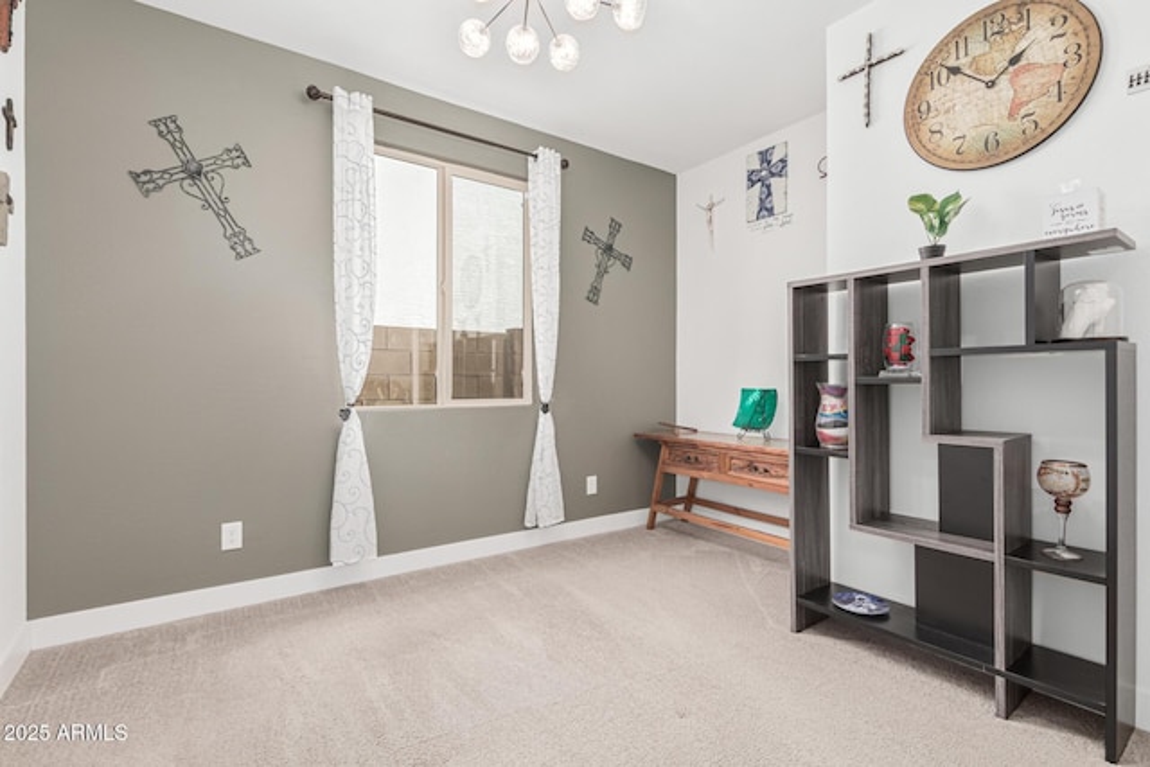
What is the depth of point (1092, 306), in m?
1.69
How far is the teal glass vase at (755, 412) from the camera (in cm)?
363.5
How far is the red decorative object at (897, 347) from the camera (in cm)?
211.5
